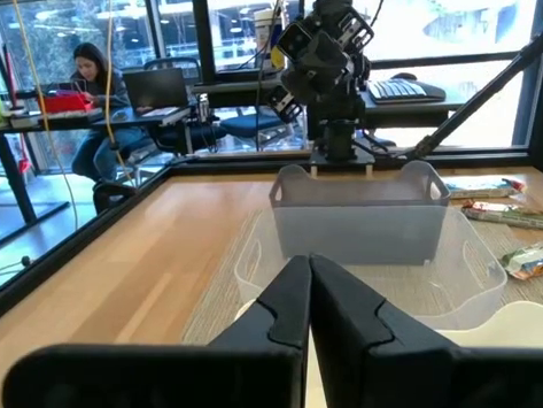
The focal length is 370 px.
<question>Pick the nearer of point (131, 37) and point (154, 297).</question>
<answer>point (154, 297)</answer>
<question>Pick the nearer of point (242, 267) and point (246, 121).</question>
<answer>point (242, 267)</answer>
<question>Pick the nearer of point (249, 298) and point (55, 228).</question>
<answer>point (249, 298)</answer>
